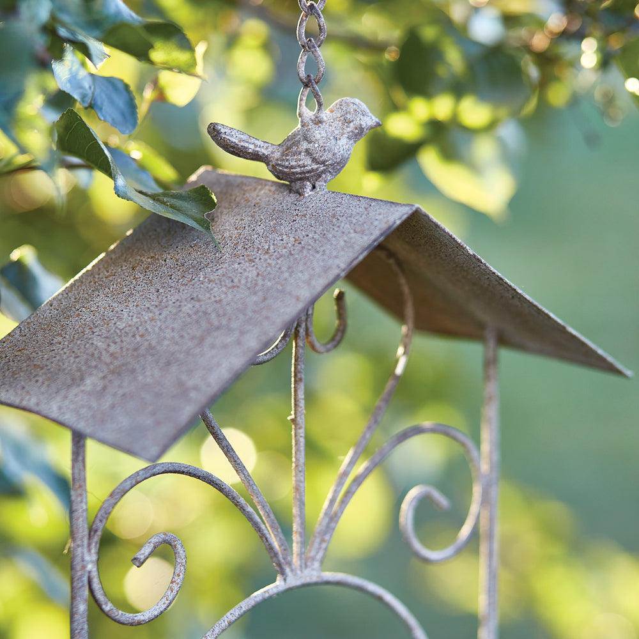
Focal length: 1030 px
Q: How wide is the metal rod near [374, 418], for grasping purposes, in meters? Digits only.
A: 0.004
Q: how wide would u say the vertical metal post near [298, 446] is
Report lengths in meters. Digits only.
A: 0.004
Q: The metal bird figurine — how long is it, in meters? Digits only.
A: 0.059
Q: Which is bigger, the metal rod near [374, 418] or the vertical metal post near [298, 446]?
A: metal rod
